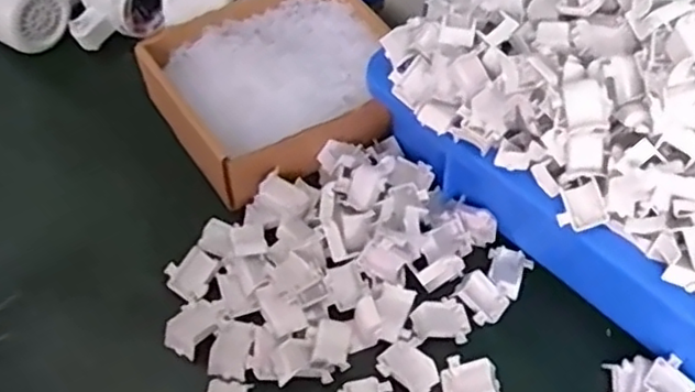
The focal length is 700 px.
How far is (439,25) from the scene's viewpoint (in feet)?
1.38

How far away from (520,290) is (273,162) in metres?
0.18

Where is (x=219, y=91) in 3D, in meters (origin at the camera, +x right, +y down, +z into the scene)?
(-0.090, -0.074, 0.503)

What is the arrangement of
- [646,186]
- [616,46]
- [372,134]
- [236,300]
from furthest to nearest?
[372,134] → [236,300] → [616,46] → [646,186]

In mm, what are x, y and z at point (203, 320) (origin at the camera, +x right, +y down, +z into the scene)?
(-83, 73, 420)

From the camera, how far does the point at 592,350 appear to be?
41.5 centimetres

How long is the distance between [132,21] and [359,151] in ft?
0.71

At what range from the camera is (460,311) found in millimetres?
427

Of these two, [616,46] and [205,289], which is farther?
[205,289]

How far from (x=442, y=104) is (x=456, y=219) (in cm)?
8.6

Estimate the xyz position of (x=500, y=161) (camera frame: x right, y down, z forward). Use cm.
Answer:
(8.8, -2.0, 39.6)

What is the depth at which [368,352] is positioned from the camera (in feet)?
1.36

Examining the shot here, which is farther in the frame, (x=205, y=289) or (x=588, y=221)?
(x=205, y=289)

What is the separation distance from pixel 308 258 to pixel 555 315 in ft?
0.52

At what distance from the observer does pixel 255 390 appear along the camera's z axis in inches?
15.47

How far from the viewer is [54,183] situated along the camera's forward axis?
50.3 centimetres

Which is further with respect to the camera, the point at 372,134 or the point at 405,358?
the point at 372,134

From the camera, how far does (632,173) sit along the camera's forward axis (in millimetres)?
343

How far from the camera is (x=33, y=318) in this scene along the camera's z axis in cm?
42.6

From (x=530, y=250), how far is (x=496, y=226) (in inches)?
1.09

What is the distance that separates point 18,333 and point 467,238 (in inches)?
10.82

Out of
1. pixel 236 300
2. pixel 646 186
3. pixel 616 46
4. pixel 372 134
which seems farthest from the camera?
pixel 372 134

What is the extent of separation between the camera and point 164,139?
0.52 metres
